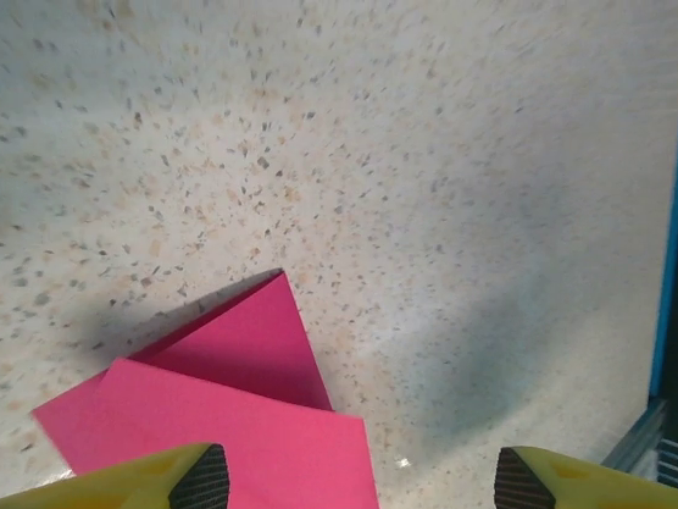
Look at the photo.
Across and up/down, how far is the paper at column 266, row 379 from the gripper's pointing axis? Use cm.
3.8 to the left and 4.3 down
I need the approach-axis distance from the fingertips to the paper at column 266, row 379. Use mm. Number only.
84
